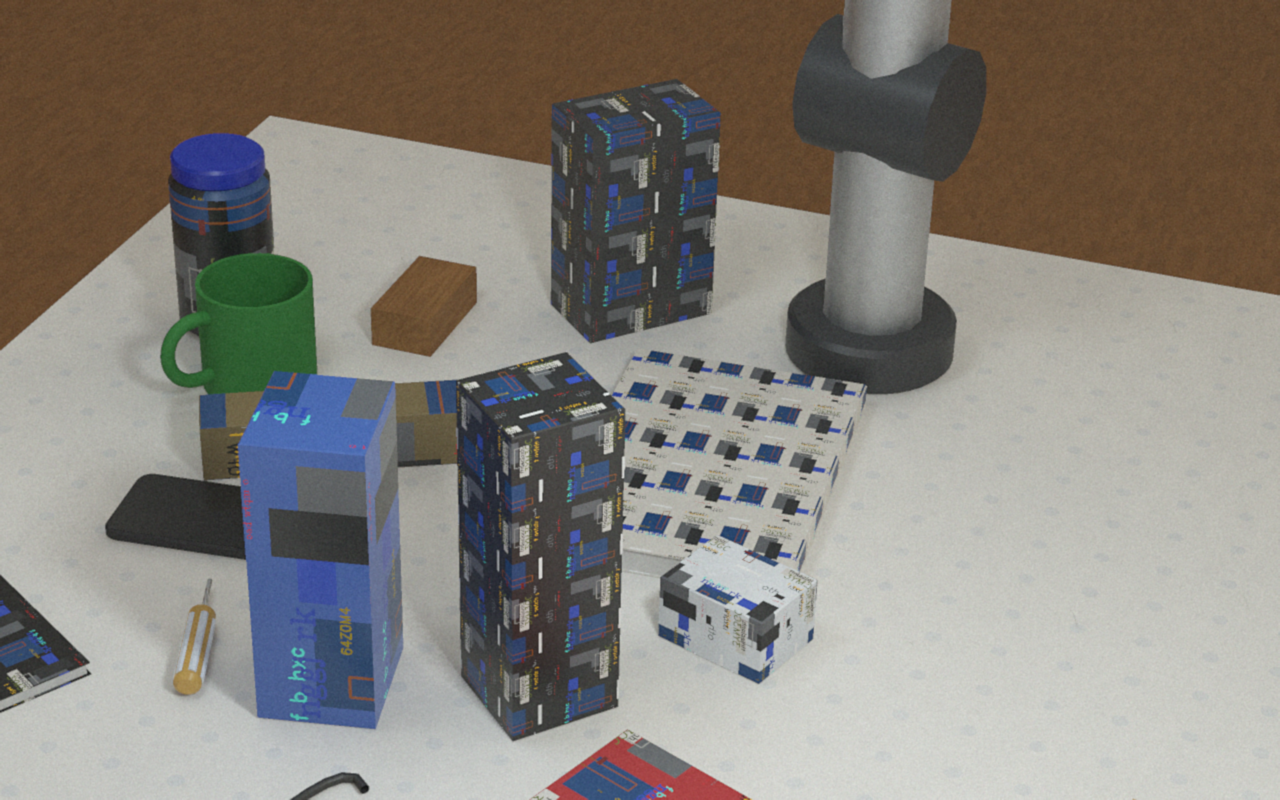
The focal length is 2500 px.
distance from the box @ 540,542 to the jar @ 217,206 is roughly 0.5 m
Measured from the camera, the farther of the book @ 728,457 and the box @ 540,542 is the book.
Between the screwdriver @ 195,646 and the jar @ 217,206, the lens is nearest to the screwdriver.
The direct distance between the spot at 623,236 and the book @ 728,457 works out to 0.2 m.
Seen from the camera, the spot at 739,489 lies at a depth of 1.6 m.
